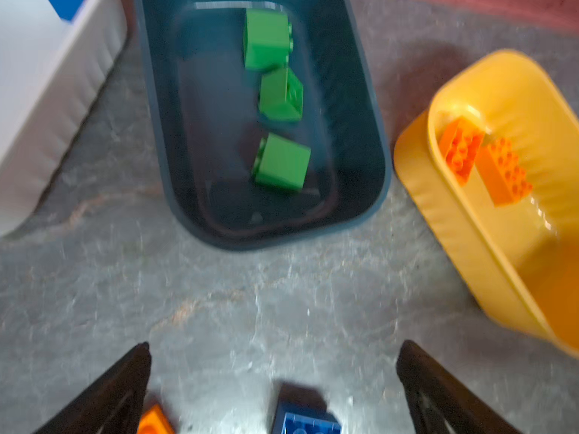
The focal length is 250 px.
is the yellow tub seen at (x=542, y=255) left of the jaws
Reply YES or NO.
Answer: NO
how far till the fingertips are even with the yellow tub seen at (x=542, y=255)
(in cm) Number only.
Answer: 17.1
To center the blue brick seen at (x=300, y=422) on the gripper's axis, what sideways and vertical motion is required in cm? Number only. Use signs: + is right and down.
Answer: [+2.2, +13.7]
Break down the path from the hand to the orange brick seen at (x=502, y=174) into its three gripper-frame parts. (in cm) Number only. Positive means right and down and forward.
Answer: [+24.6, -0.1, +19.3]
How much more must the gripper move forward for its fingers to be level with the small green plastic brick seen at (x=283, y=156) in cm? Number only.
Answer: 14.5
The small green plastic brick seen at (x=283, y=156): lateral and vertical shift needed to align the TCP in cm? Number only. Count right and down as positive.
Answer: [+1.0, -3.3]
